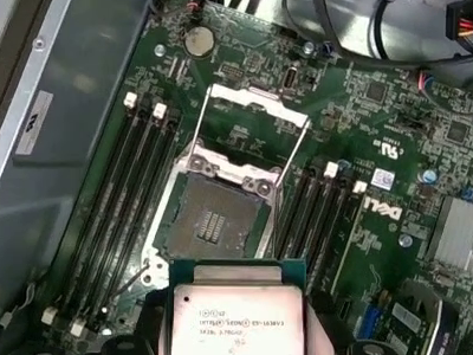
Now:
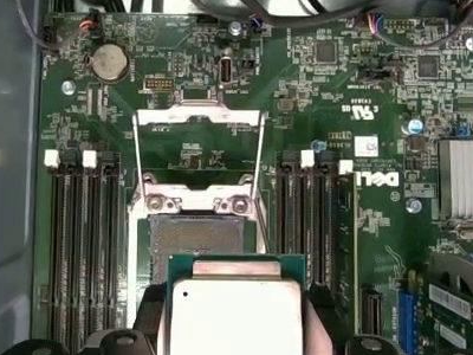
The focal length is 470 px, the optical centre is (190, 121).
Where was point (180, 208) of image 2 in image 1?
[215, 174]
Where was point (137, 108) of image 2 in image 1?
[211, 83]
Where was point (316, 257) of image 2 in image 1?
[310, 252]
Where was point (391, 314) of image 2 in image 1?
[356, 321]
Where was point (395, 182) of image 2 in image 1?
[396, 216]
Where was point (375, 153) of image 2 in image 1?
[388, 187]
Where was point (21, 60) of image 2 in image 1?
[132, 17]
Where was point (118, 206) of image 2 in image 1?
[167, 156]
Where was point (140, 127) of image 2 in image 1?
[210, 97]
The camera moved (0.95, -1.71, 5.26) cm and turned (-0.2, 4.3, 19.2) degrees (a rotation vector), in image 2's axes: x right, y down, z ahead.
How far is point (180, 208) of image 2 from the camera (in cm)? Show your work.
Match in image 1: (215, 174)
Lens distortion: small
With the camera's turn undone = (215, 174) rotated by (0.2, -4.3, -19.2) degrees = (196, 167)
Disparity in y = 167 − 208 = -41 px
Pixels from centre = 167 − 121 = 46 px
Depth = (focal length × move down − pixels from centre × move ahead) ÷ disparity = (470 × (-1.71) − 46 × 5.26) ÷ (-41) = (-803.7 − 241.96) ÷ (-41) = -1045.66 ÷ (-41) = 25.5 cm
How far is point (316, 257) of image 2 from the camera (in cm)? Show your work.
Match in image 1: (310, 252)
Lens distortion: small
With the camera's turn undone = (310, 252) rotated by (0.2, -4.3, -19.2) degrees = (309, 208)
Disparity in y = 208 − 257 = -49 px
Pixels from centre = 208 − 121 = 87 px
Depth = (focal length × move down − pixels from centre × move ahead) ÷ disparity = (470 × (-1.71) − 87 × 5.26) ÷ (-49) = (-803.7 − 457.62) ÷ (-49) = -1261.32 ÷ (-49) = 25.7 cm
